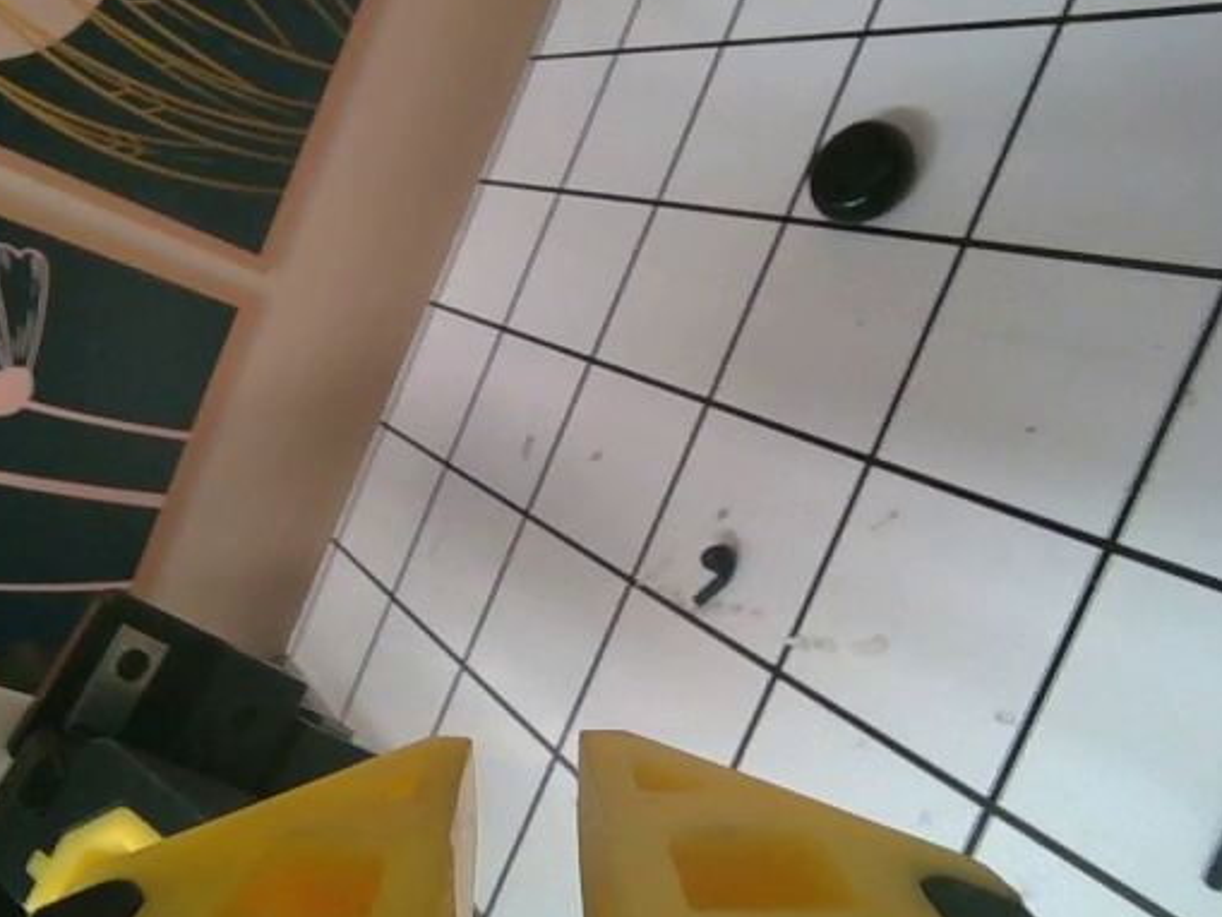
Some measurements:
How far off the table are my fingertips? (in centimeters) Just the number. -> 29.5
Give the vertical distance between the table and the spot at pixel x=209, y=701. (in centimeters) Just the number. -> 28.3
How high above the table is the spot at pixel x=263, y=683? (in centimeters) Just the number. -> 27.4
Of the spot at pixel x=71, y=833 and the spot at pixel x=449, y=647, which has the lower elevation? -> spot at pixel x=449, y=647
